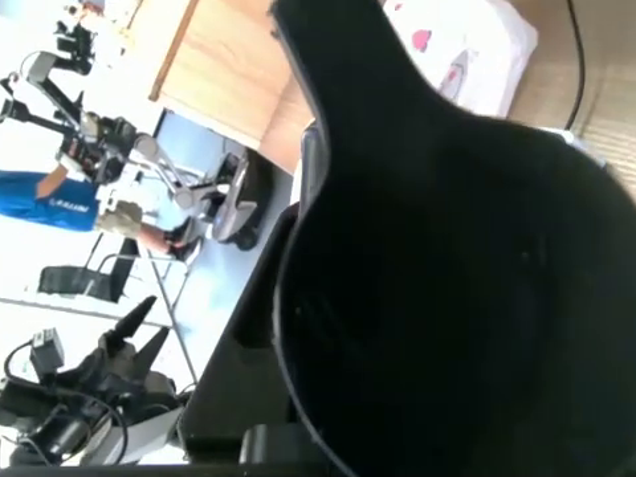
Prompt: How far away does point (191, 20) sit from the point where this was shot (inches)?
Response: About 35.5 inches.

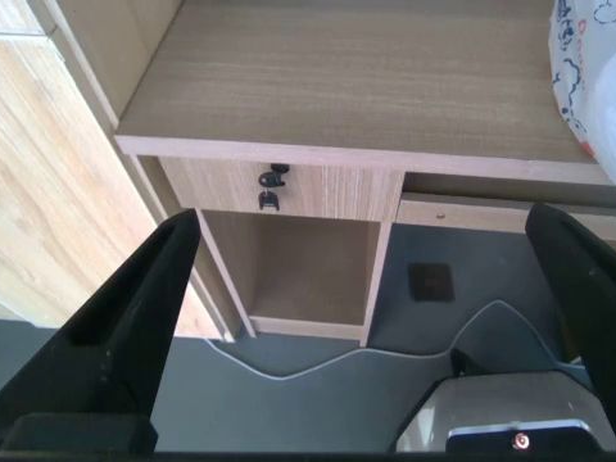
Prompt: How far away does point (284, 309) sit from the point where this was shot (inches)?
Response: About 37.4 inches.

